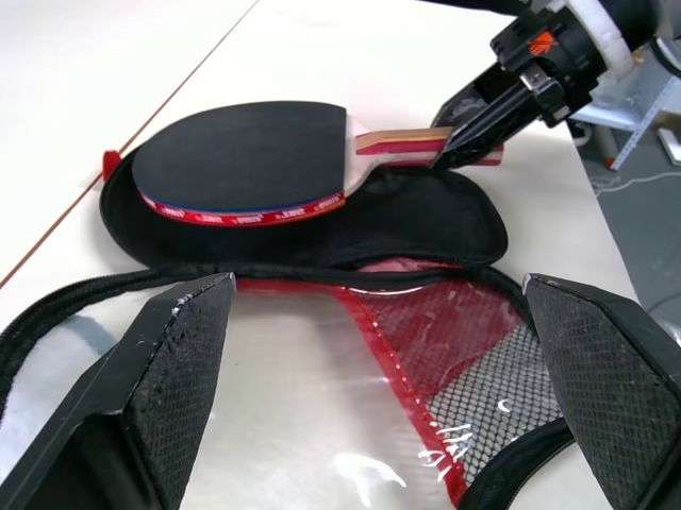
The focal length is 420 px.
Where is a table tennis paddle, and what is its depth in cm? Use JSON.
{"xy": [280, 162], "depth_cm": 25.7}
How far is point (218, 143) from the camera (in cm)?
27.1
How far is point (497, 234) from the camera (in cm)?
27.4
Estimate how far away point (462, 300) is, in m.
0.248
